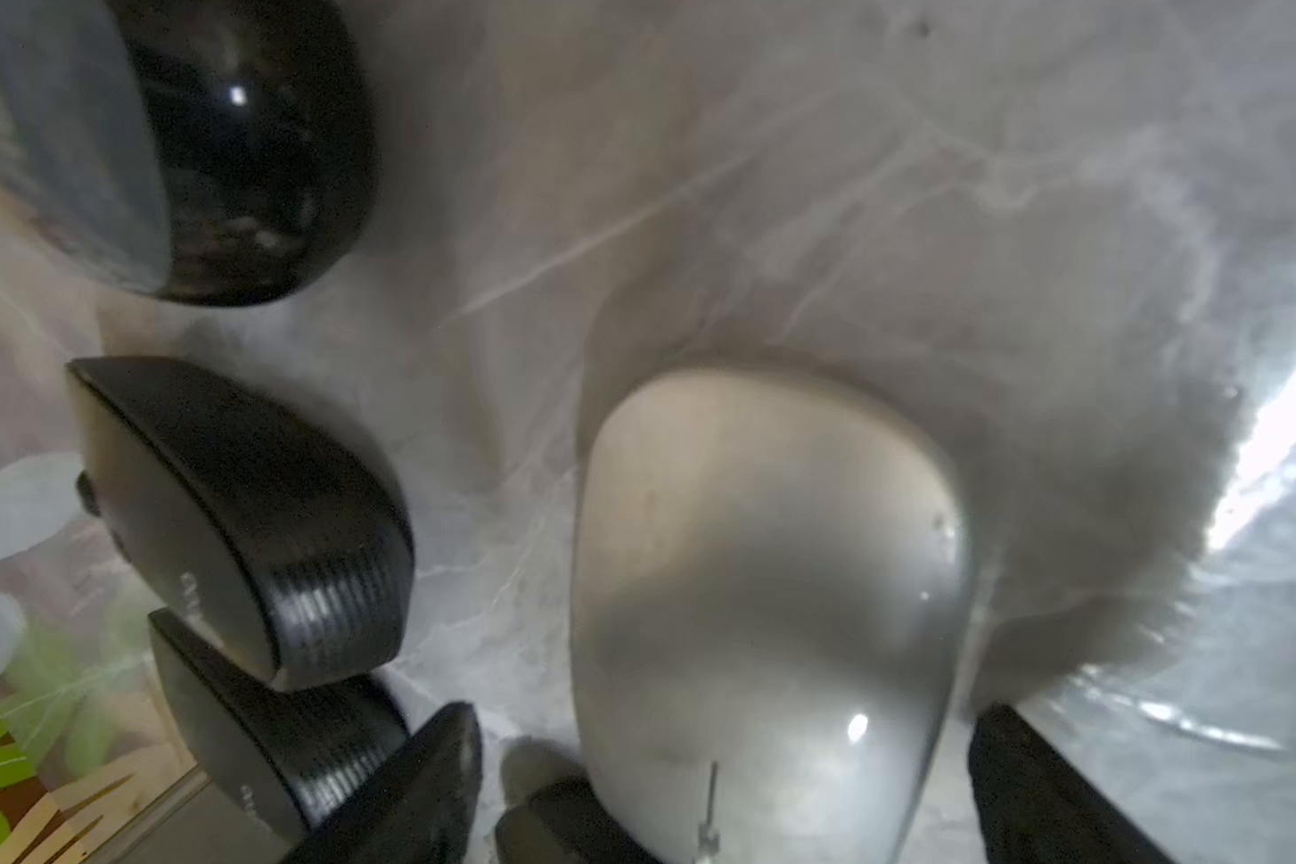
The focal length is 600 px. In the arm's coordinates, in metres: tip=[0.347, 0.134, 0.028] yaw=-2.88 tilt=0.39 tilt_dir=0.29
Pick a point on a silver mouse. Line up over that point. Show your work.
Silver mouse: at (758, 603)
Going straight down, the gripper lands at: (725, 738)
Error right in the picture ≈ 0.004 m
Error up in the picture ≈ 0.027 m
Picture right, in the arm's axes = (cos(yaw), sin(yaw)) = (cos(-2.88), sin(-2.88)) = (-0.966, -0.259)
Picture up, in the arm's axes = (-sin(yaw), cos(yaw)) = (0.259, -0.966)
Move = error right × picture right + error up × picture up = 0.004 × (-0.966, -0.259) + 0.027 × (0.259, -0.966) = (0.003, -0.027) m
New position = tip + move = (0.347, 0.134) + (0.003, -0.027) = (0.350, 0.107) m
Distance to move = √(0.003² + (-0.027)²) = 0.027 m
Already lined up (within 0.02 m)? 0.027 ≥ 0.02, so no
